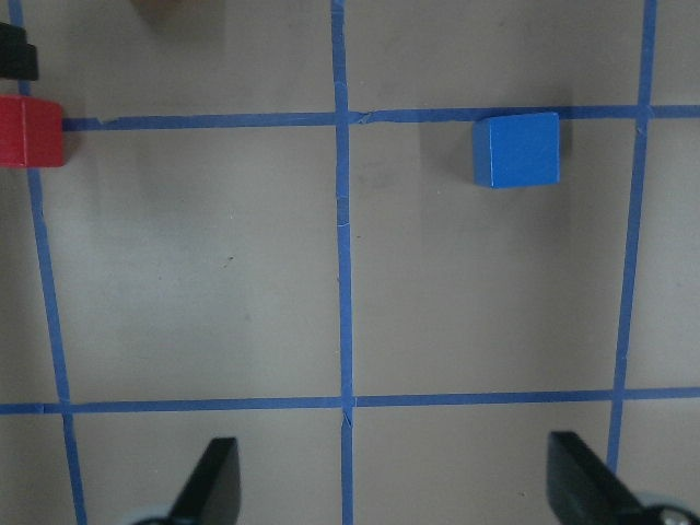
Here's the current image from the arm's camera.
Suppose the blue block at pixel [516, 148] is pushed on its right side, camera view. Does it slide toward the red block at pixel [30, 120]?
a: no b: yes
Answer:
b
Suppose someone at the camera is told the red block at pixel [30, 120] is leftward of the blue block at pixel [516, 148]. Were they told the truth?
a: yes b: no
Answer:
a
